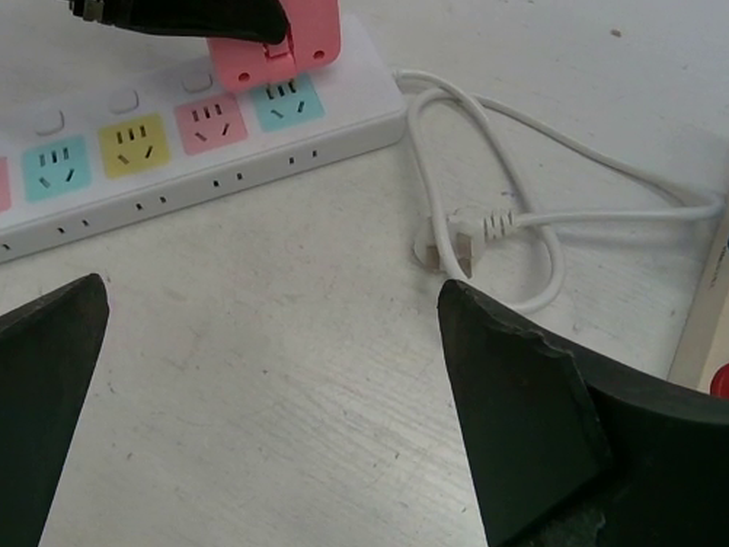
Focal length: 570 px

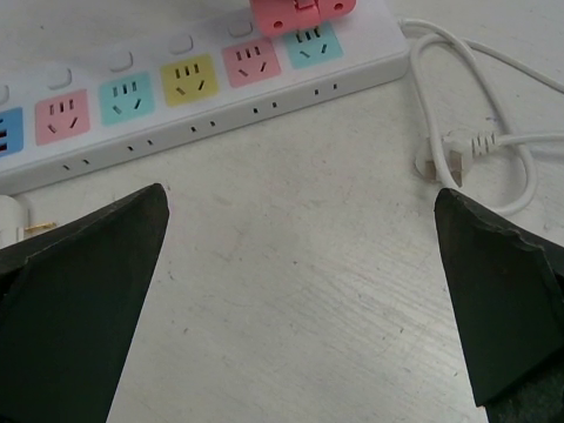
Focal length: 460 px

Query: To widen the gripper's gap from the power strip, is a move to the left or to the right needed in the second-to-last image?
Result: right
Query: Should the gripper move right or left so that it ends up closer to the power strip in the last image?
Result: left
